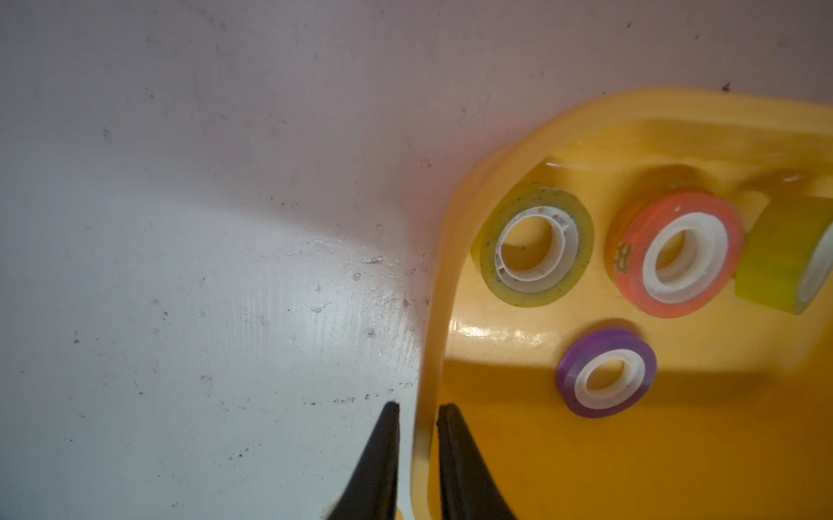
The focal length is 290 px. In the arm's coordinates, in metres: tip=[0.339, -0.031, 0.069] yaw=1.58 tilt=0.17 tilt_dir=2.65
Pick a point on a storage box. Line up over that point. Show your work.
Storage box: pixel (424, 449)
Going straight down, the gripper lands at: (416, 421)
Error right in the image ~ 0.001 m
Error up in the image ~ 0.002 m
Image right, in the arm's axes = (cos(yaw), sin(yaw)) = (cos(1.58), sin(1.58)) = (-0.009, 1.000)
Image up, in the arm's axes = (-sin(yaw), cos(yaw)) = (-1.000, -0.009)
Move = error right * image right + error up * image up = 0.001 * (-0.009, 1.000) + 0.002 * (-1.000, -0.009) = (-0.002, 0.001) m
Goal = tip + move = (0.339, -0.031) + (-0.002, 0.001) = (0.337, -0.030) m
Distance to move = sqrt((-0.002)**2 + 0.001**2) = 0.002 m
Lined up to begin with (within 0.02 m)? 0.002 < 0.02, so yes
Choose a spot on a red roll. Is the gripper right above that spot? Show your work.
Red roll: pixel (632, 269)
Going straight down, the gripper lands at: (416, 421)
Error right in the image ~ 0.102 m
Error up in the image ~ 0.031 m
Image right, in the arm's axes = (cos(yaw), sin(yaw)) = (cos(1.58), sin(1.58)) = (-0.009, 1.000)
Image up, in the arm's axes = (-sin(yaw), cos(yaw)) = (-1.000, -0.009)
Move = error right * image right + error up * image up = 0.102 * (-0.009, 1.000) + 0.031 * (-1.000, -0.009) = (-0.032, 0.102) m
Goal = tip + move = (0.339, -0.031) + (-0.032, 0.102) = (0.307, 0.071) m
Distance to move = sqrt((-0.032)**2 + 0.102**2) = 0.107 m
Lined up (within 0.02 m)? 0.107 >= 0.02, so no
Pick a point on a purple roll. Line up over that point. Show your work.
Purple roll: pixel (569, 373)
Going straight down, the gripper lands at: (416, 421)
Error right in the image ~ 0.090 m
Error up in the image ~ -0.031 m (measured parallel to the ground, though from here the point appears above the landing spot)
Image right, in the arm's axes = (cos(yaw), sin(yaw)) = (cos(1.58), sin(1.58)) = (-0.009, 1.000)
Image up, in the arm's axes = (-sin(yaw), cos(yaw)) = (-1.000, -0.009)
Move = error right * image right + error up * image up = 0.090 * (-0.009, 1.000) + (-0.031) * (-1.000, -0.009) = (0.030, 0.090) m
Goal = tip + move = (0.339, -0.031) + (0.030, 0.090) = (0.369, 0.059) m
Distance to move = sqrt(0.030**2 + 0.090**2) = 0.095 m
Lined up to begin with (within 0.02 m)? 0.095 >= 0.02, so no
